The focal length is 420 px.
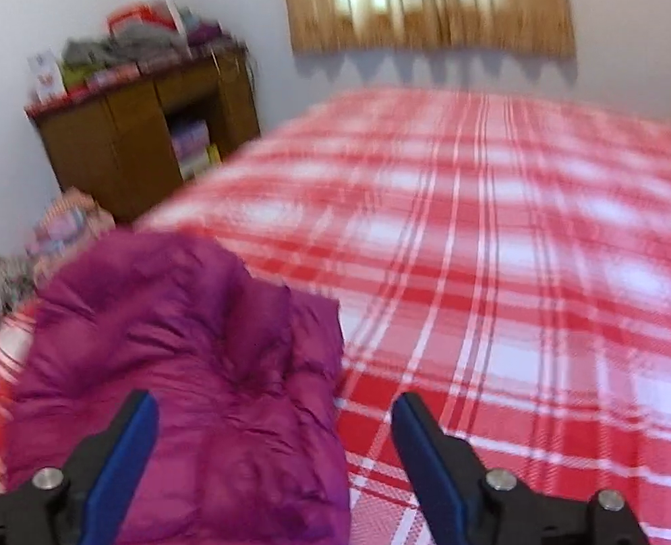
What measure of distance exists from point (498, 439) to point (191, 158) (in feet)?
6.85

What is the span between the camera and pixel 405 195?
0.60 metres

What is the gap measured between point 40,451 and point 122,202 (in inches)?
66.78

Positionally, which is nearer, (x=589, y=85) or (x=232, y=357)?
(x=232, y=357)

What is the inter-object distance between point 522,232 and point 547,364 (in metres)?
0.22

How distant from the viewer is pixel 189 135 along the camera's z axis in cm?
198.4

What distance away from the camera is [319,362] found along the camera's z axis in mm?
292

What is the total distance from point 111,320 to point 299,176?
0.49 metres

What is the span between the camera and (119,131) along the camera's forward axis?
1478mm

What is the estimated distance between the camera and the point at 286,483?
0.17 metres

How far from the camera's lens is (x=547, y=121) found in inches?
36.48

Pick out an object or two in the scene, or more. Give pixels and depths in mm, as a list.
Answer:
- folded jacket (208, 425): 205 mm
- bed (586, 303): 370 mm

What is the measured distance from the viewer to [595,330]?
1.107 feet

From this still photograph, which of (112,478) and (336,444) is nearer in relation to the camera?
(112,478)

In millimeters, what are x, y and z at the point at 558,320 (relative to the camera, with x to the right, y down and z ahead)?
(217, 43, 358)

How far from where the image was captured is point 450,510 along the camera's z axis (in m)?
0.07

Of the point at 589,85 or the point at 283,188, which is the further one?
the point at 589,85

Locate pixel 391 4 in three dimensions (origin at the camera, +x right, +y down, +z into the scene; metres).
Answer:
(0.339, -1.363, 1.790)
